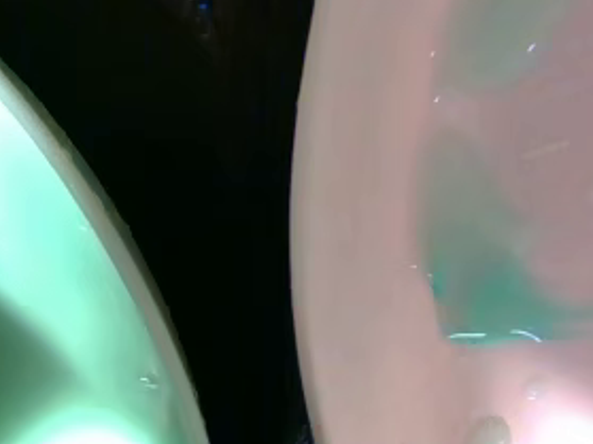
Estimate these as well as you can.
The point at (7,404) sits 9.6 cm from the camera.
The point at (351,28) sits 7.1 cm from the camera.
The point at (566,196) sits 7.8 cm from the camera.
